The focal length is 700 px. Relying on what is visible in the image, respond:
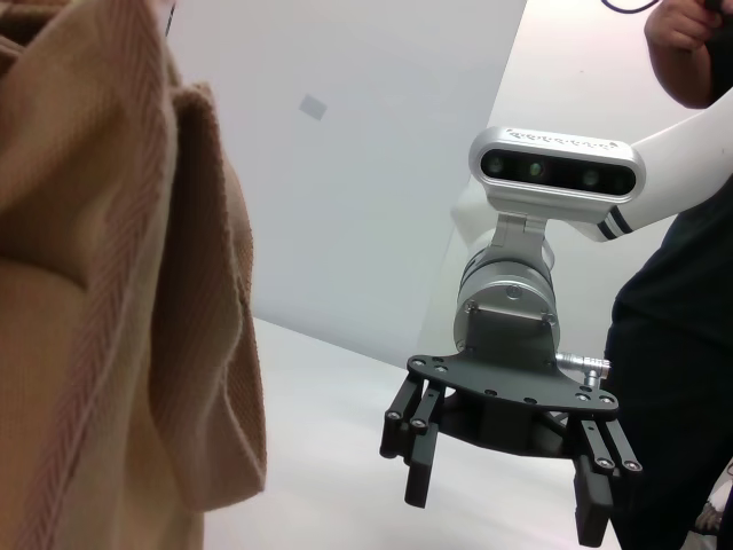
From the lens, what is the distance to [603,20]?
4.686ft

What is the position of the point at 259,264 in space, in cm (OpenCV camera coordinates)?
(-14.2, -2.0, 99.3)

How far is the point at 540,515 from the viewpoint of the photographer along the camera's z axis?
574 mm

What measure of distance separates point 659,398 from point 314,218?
53.8 cm

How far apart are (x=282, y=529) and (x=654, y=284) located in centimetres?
74.5

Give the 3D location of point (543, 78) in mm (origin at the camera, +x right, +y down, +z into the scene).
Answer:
(381, -413, 1453)

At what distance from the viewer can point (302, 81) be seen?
3.119 feet

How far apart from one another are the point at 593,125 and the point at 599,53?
144mm

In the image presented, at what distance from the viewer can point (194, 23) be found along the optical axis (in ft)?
3.14

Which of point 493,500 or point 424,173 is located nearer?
point 493,500

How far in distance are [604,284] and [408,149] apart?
807mm

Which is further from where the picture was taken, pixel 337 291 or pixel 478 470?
pixel 337 291

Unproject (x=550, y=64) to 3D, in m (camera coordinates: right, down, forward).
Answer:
(0.394, -0.440, 1.447)

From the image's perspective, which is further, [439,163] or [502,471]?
[439,163]

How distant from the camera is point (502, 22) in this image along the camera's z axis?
906 mm

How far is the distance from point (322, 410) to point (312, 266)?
0.35 metres

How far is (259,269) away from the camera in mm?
994

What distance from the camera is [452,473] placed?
0.60 meters

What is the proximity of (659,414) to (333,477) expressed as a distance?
621mm

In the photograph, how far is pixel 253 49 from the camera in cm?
95.3

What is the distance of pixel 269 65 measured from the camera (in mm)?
953
